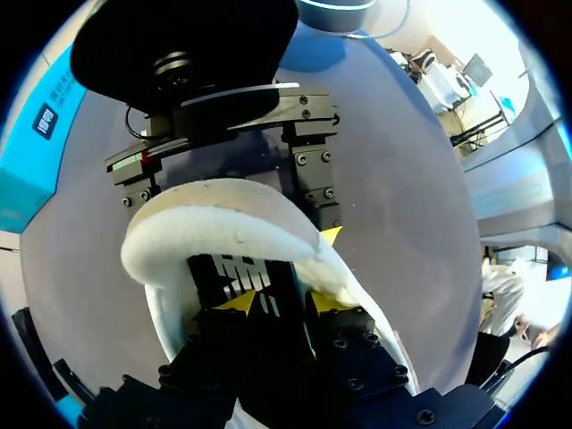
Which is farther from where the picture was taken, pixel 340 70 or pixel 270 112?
pixel 340 70

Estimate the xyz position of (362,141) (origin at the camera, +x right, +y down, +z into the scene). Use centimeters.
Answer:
(8.2, -8.1, 17.5)

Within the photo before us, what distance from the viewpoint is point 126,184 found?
0.077 m

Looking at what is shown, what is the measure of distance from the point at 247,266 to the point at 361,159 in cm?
14.8

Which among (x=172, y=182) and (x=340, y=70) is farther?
(x=340, y=70)

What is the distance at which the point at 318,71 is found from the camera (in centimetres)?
18.8

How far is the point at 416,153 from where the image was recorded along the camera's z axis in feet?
0.613

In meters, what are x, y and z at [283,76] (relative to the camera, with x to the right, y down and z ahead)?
(-0.001, -0.170, 0.178)

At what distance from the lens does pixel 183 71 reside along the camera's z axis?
48mm

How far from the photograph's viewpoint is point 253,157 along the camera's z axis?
0.515 ft

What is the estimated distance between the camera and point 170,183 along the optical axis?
143 millimetres

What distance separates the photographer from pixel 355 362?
0.164ft

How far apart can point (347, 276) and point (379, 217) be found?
0.107 metres

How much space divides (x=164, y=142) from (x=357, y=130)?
18.0 cm

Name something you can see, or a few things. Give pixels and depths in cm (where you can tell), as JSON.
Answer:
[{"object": "white padded heel collar", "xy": [222, 235]}, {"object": "black insole", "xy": [239, 275], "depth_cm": 10.0}]

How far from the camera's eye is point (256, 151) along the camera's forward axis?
6.23 inches

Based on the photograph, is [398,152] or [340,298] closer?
[340,298]

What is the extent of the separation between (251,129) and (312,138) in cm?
3.1
